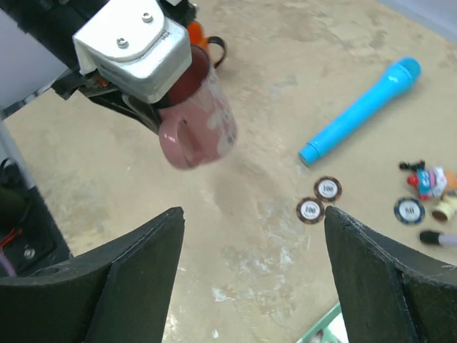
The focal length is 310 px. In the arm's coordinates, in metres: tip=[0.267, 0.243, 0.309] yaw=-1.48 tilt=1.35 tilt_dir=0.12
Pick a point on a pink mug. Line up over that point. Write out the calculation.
Pink mug: at (197, 128)
Spot straight below the gripper: (284, 310)
Offset right in the image ≈ -0.069 m
Offset up in the image ≈ 0.146 m
Image right, in the arm's axes = (cos(yaw), sin(yaw)) = (cos(-1.48), sin(-1.48)) = (0.091, -0.996)
Image up, in the arm's axes = (-sin(yaw), cos(yaw)) = (0.996, 0.091)
Move = offset right * image right + offset up * image up = -0.069 * (0.091, -0.996) + 0.146 * (0.996, 0.091) = (0.139, 0.082) m
Goal = tip + move = (0.267, 0.243) + (0.139, 0.082) = (0.406, 0.325) m
Length of the move = sqrt(0.139^2 + 0.082^2) = 0.161 m
Lined up before the move (within 0.02 m)? 0.161 >= 0.02, so no
